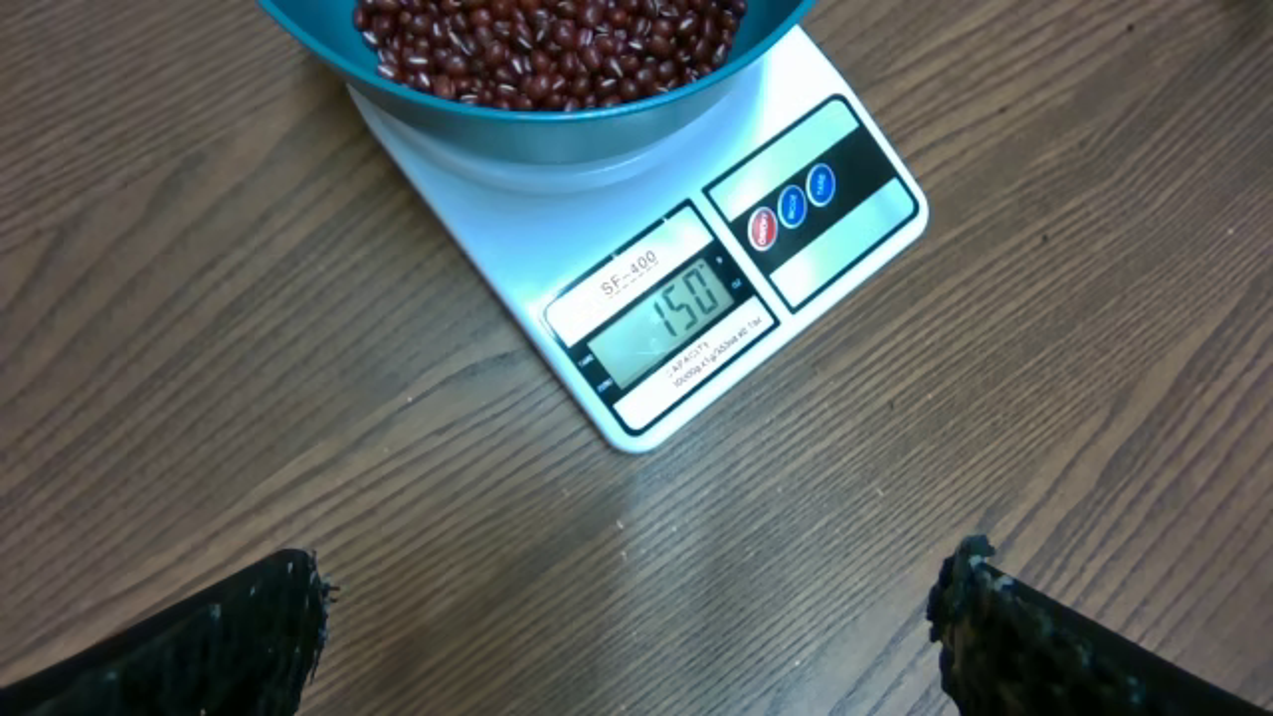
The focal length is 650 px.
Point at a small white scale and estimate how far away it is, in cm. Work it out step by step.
Position in the image: (665, 257)
Opposite edges: (489, 282), (808, 40)
Apparent size = √((808 - 489)² + (282 - 40)²) = 400 px
True size ≈ 15.0 cm
Distance from the camera = focal length × true size / apparent size = 650 × 15.0 / 400 = 24.4 cm
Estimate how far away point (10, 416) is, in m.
0.217
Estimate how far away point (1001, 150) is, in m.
0.269
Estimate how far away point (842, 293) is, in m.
0.238
